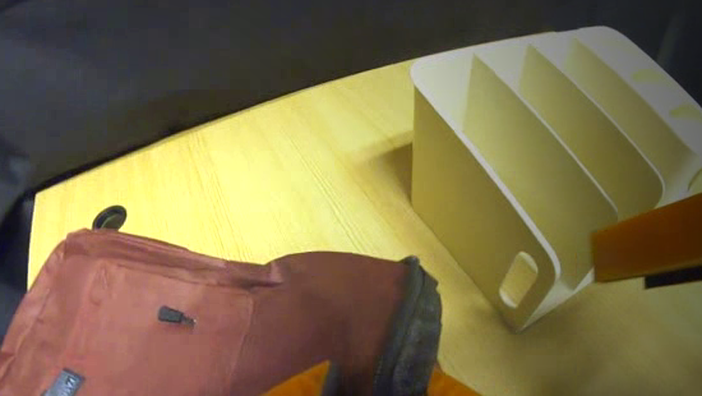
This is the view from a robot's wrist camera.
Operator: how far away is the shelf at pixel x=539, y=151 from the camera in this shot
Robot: 37.0 cm.
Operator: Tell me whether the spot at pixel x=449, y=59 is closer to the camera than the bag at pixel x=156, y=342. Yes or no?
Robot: No.
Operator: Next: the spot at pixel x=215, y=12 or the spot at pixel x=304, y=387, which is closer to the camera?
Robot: The spot at pixel x=304, y=387.
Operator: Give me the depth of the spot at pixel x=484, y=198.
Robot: 33.0 cm.
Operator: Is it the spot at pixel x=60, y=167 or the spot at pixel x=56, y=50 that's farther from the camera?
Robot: The spot at pixel x=60, y=167.
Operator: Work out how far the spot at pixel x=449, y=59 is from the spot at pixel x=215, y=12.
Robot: 30.4 cm.
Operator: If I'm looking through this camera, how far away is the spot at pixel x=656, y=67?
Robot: 43.1 cm.
